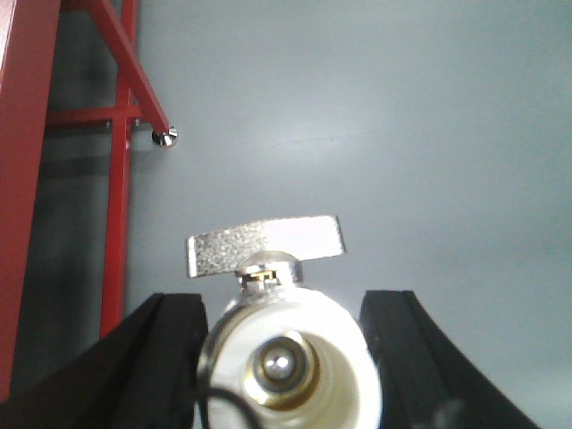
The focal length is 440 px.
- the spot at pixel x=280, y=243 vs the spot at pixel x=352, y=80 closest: The spot at pixel x=280, y=243
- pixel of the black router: Black router not visible
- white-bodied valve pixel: x=290, y=353
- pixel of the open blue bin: Not in this picture
